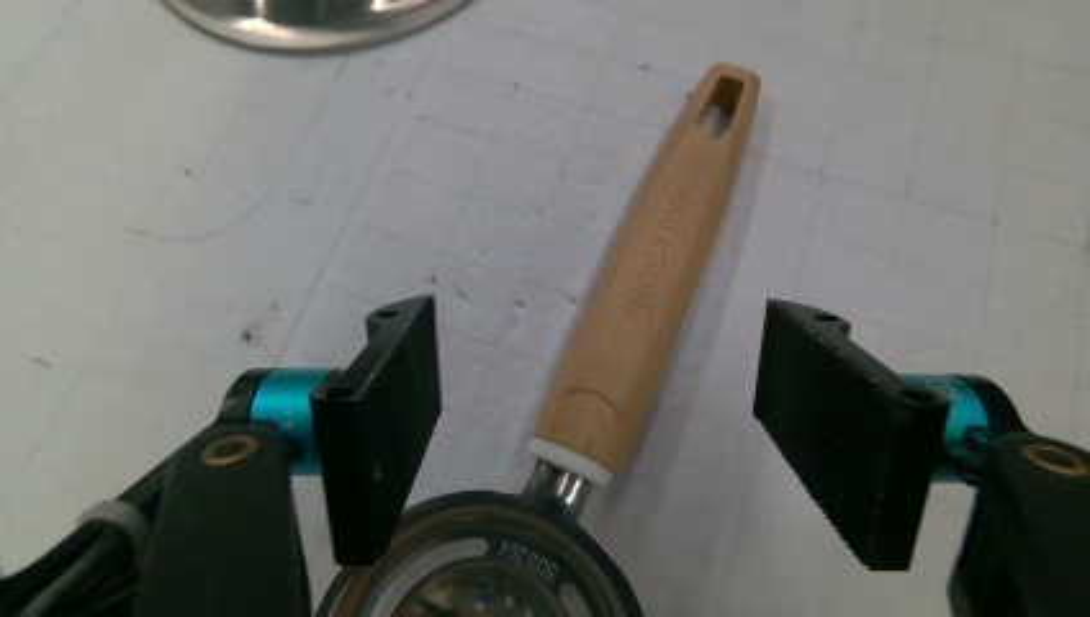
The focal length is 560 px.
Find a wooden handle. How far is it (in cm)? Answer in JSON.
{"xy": [607, 376], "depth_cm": 12.6}
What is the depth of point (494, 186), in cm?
16.4
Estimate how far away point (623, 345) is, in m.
0.129
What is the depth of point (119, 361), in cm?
15.1
